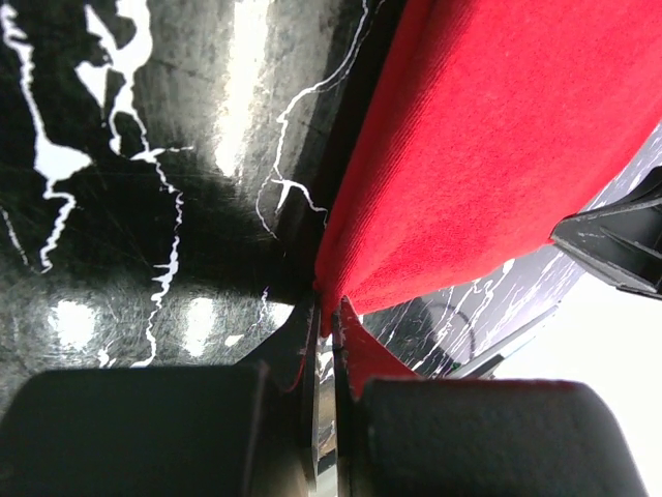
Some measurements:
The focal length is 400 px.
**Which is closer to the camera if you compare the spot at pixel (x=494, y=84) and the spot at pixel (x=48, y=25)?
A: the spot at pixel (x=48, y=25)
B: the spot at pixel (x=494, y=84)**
A: the spot at pixel (x=48, y=25)

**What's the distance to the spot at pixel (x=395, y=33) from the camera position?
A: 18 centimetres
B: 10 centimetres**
B: 10 centimetres

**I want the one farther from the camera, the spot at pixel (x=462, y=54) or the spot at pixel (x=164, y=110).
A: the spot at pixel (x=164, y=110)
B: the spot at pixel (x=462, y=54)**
B: the spot at pixel (x=462, y=54)

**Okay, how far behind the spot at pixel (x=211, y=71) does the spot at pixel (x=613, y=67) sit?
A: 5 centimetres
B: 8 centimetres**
B: 8 centimetres

